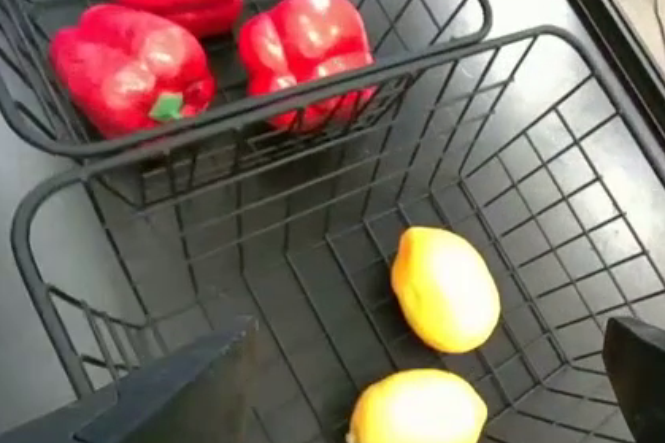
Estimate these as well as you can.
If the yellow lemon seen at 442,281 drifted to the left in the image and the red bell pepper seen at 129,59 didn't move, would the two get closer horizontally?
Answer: yes
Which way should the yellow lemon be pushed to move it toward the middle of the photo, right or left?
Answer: left
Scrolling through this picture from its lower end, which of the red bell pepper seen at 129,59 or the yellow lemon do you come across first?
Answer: the yellow lemon
